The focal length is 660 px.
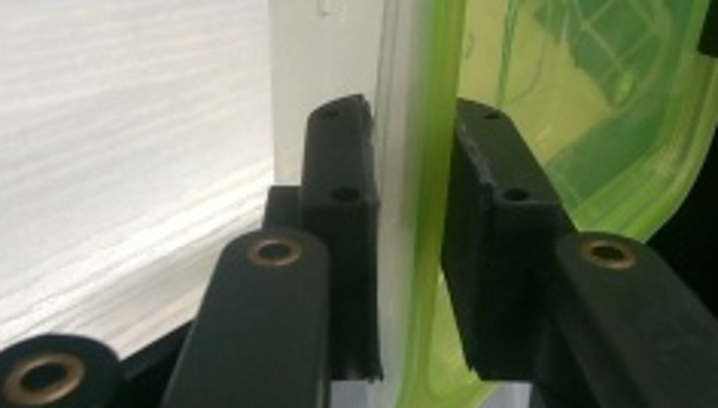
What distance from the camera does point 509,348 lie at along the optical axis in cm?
8.7

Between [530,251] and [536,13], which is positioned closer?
[530,251]

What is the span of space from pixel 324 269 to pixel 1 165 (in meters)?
0.205

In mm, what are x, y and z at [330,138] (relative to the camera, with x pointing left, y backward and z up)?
(4, -97, 10)

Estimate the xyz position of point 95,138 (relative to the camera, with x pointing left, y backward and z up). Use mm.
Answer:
(102, -255, 26)

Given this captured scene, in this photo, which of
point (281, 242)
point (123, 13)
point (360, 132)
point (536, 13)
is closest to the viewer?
point (281, 242)

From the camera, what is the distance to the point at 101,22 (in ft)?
0.793

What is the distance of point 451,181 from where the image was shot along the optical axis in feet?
0.316

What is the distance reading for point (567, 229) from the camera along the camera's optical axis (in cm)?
8.2

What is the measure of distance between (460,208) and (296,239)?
0.026m

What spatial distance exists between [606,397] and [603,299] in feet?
0.034

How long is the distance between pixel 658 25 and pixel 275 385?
17.5 centimetres

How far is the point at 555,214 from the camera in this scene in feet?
0.265

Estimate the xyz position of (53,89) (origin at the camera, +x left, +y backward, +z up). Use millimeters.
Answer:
(112, -239, 42)

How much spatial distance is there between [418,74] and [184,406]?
5.5cm

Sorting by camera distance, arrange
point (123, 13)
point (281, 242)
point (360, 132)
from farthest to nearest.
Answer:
point (123, 13) → point (360, 132) → point (281, 242)

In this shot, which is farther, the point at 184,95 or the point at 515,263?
the point at 184,95

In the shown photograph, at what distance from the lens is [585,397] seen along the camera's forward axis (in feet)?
0.236

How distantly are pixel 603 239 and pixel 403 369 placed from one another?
42 millimetres

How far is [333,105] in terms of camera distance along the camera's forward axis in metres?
0.109

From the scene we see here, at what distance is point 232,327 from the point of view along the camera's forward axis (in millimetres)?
64

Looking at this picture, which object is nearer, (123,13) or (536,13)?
(536,13)

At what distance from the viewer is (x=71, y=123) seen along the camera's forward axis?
0.247 metres
